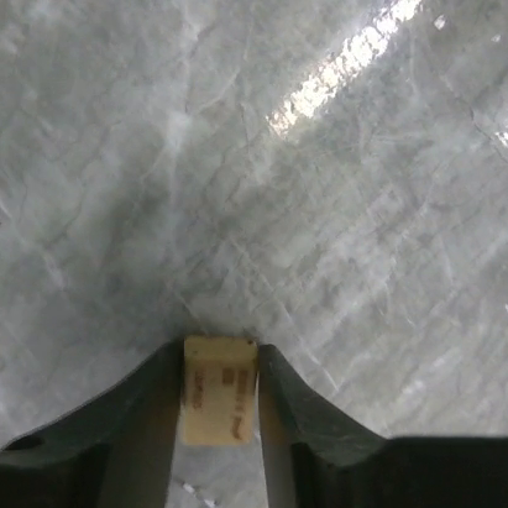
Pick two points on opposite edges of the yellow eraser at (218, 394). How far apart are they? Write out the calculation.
Real size ≈ 3.4 cm
Edges: (216, 445), (221, 336)
Apparent size = √((221 - 216)² + (445 - 336)²) = 109 px
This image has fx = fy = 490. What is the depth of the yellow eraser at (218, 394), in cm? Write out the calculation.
Distance from the camera = focal length × real size / apparent size = 490 × 3.4 / 109 = 15.3 cm
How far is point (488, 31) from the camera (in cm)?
12.0
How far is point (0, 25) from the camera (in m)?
0.111
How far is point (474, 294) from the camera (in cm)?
15.2
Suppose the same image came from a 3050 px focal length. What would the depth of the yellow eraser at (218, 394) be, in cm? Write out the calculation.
Distance from the camera = focal length × real size / apparent size = 3050 × 3.4 / 109 = 95.1 cm
